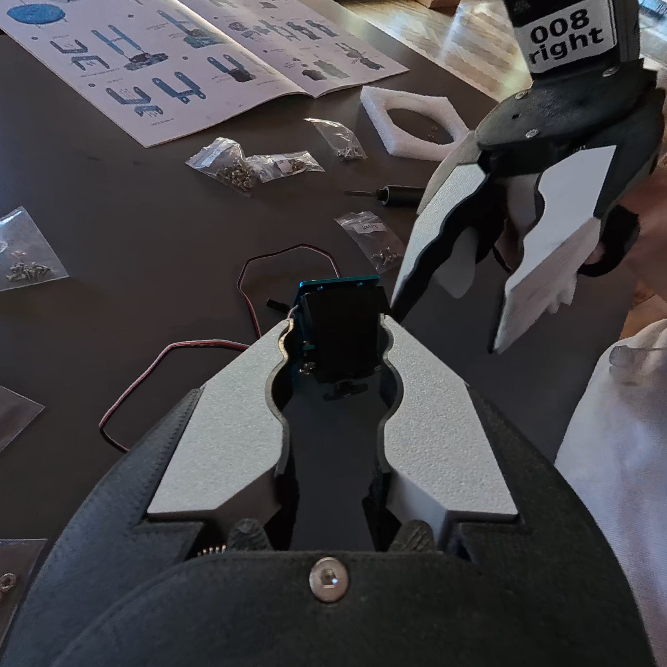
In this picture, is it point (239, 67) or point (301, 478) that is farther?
point (239, 67)

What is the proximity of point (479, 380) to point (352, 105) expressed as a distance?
1.166 ft

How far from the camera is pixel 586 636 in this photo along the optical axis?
0.145ft

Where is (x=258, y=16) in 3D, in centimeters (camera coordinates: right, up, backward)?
(-10.1, 42.9, -47.5)

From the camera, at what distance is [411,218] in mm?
304

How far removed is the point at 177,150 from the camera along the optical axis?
0.283 m

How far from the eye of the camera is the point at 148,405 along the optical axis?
16.8cm

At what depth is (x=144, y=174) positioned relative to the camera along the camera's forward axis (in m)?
0.259

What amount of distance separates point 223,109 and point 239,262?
18.9 centimetres

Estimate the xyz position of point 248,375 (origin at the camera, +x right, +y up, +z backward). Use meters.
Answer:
(-0.025, -0.013, -0.099)

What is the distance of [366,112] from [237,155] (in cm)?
19.9

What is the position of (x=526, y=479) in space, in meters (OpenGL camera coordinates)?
(0.040, -0.031, -0.066)

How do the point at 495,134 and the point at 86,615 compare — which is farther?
the point at 495,134

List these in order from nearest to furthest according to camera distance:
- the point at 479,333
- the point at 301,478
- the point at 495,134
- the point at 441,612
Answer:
the point at 441,612, the point at 301,478, the point at 495,134, the point at 479,333

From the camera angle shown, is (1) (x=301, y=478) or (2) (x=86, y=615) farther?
(1) (x=301, y=478)

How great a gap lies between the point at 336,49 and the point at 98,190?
40.9 centimetres

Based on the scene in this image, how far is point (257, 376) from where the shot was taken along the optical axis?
9.8 centimetres

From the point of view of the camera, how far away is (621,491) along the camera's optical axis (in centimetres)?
15.5

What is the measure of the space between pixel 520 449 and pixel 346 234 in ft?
0.752

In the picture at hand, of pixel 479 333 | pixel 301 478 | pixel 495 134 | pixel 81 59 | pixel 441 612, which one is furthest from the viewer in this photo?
pixel 81 59

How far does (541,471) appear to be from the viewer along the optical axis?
0.222 ft

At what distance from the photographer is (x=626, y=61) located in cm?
16.4
